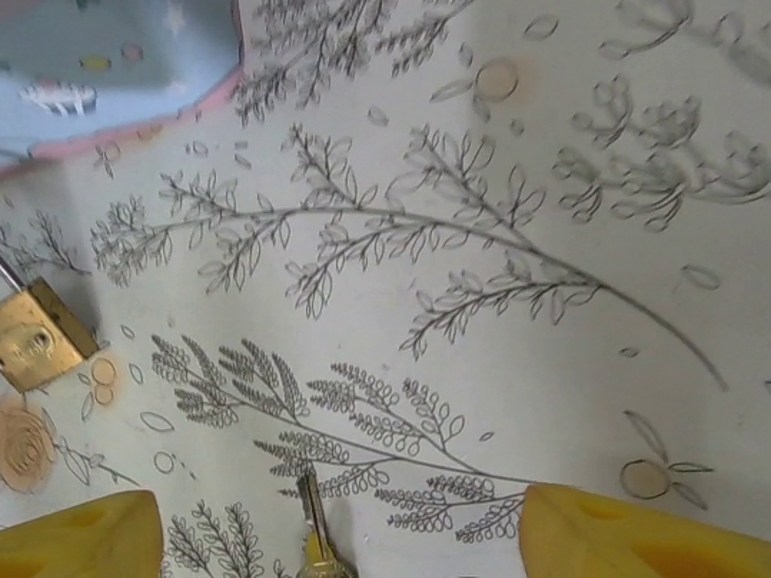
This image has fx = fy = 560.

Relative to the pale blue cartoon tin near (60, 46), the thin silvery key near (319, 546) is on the right in the image.
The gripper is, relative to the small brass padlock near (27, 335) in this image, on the right.
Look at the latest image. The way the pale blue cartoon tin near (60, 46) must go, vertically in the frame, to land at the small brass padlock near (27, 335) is down.
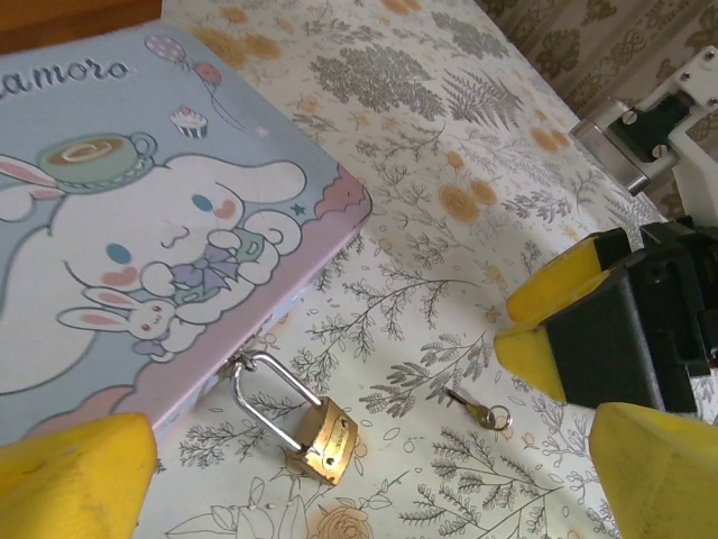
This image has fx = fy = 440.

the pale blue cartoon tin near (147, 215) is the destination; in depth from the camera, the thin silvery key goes closer
